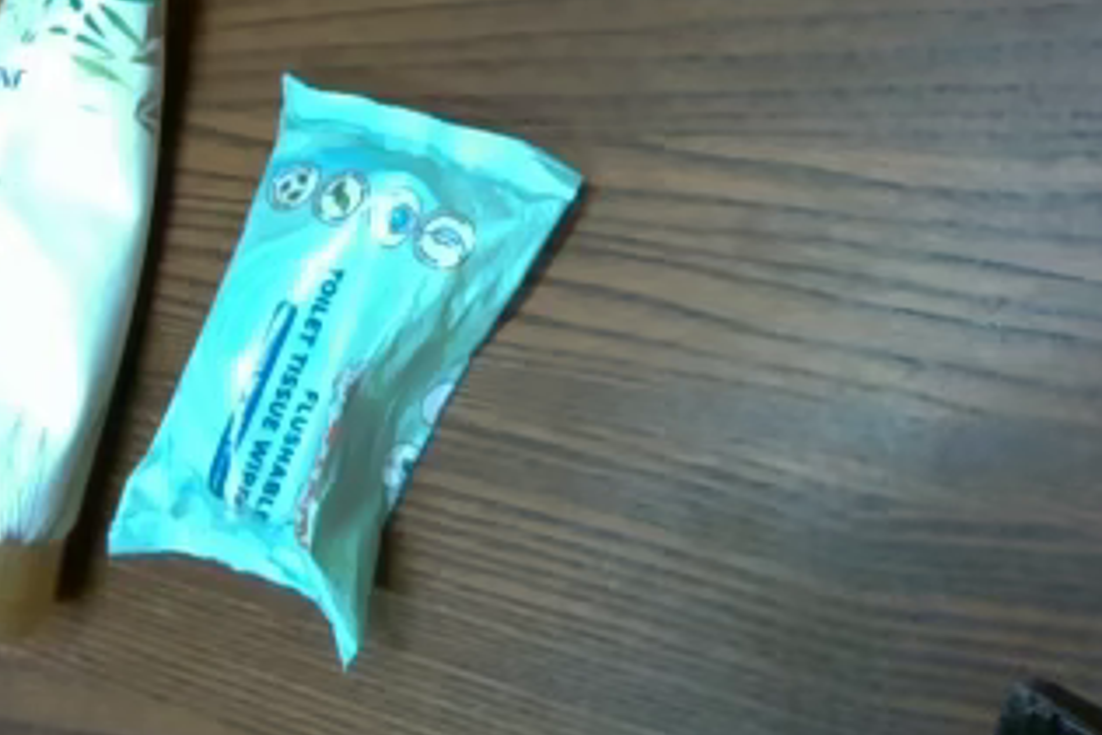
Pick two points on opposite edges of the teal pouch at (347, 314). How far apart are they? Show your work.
Real span ~ 12.1 cm
Edge pixels: (229, 566), (439, 119)
Span in the image = sqrt((439 - 229)**2 + (566 - 119)**2) = 494 px
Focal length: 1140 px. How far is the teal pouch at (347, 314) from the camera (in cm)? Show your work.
Depth = focal length * real span / span in the image = 1140 * 12.1 / 494 = 27.9 cm
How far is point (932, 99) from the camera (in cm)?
24.0
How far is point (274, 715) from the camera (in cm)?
29.3
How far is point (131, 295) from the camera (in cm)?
31.0
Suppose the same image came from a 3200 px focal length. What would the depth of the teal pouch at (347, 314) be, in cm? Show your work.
Depth = focal length * real span / span in the image = 3200 * 12.1 / 494 = 78.4 cm
